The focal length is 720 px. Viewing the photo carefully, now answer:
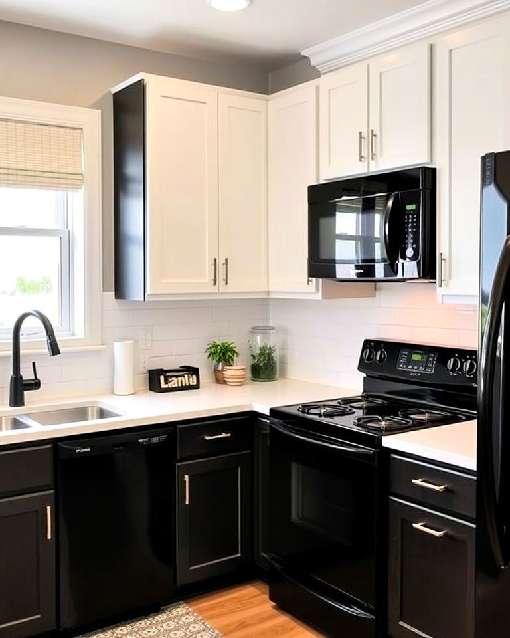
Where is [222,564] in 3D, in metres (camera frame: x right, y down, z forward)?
(-0.15, 1.10, 3.23)

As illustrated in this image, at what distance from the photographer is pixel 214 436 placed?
3.17m

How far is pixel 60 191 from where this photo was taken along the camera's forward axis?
132 inches

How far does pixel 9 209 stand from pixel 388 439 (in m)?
1.98

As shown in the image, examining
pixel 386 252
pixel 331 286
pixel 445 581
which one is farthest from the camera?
pixel 331 286

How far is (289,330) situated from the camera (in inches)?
157

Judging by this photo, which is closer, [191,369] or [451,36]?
[451,36]

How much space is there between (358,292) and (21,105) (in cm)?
175

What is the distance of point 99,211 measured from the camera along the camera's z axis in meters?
3.47

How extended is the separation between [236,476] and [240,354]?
2.90 feet

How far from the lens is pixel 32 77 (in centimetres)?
326

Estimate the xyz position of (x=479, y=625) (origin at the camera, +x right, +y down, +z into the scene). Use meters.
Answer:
(0.56, 0.76, 1.80)

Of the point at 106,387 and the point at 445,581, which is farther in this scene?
the point at 106,387

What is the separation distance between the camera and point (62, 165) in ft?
10.9

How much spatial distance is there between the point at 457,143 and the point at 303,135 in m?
0.91

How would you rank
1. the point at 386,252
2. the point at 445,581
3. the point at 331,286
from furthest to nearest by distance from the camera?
1. the point at 331,286
2. the point at 386,252
3. the point at 445,581

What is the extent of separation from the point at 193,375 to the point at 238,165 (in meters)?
1.06

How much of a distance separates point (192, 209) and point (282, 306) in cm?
89

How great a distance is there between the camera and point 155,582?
9.97 ft

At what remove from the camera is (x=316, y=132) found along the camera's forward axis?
3.35 meters

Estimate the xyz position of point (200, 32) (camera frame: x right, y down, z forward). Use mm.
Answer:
(-248, -1311, 3324)

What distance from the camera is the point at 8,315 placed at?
3312 mm
